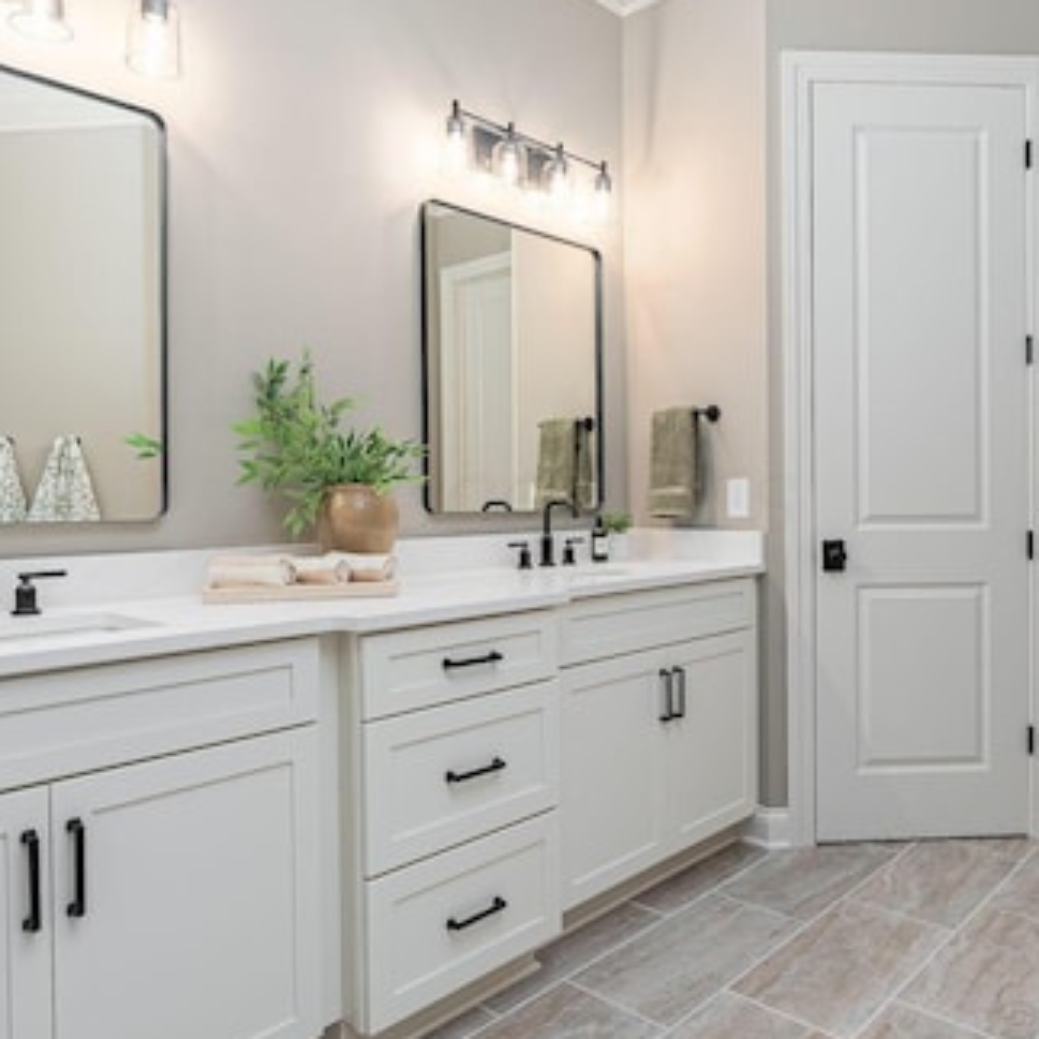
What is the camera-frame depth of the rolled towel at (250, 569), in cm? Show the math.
Opposite edges: (206, 572), (293, 569)
Real size across the line of sight ~ 18.1 cm
Apparent size = sqrt((293 - 206)**2 + (572 - 569)**2) = 87 px
Focal length ~ 960 px
Distance from the camera = focal length * real size / apparent size = 960 * 18.1 / 87 = 199.7 cm
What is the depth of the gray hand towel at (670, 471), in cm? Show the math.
Opposite edges: (674, 406), (674, 522)
Real size across the line of sight ~ 36.2 cm
Apparent size = 522 - 406 = 116 px
Distance from the camera = focal length * real size / apparent size = 960 * 36.2 / 116 = 299.6 cm
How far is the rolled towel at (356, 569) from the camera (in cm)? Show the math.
Opposite edges: (326, 556), (394, 557)
Real size across the line of sight ~ 15.1 cm
Apparent size = sqrt((394 - 326)**2 + (557 - 556)**2) = 68 px
Distance from the camera = focal length * real size / apparent size = 960 * 15.1 / 68 = 213.2 cm
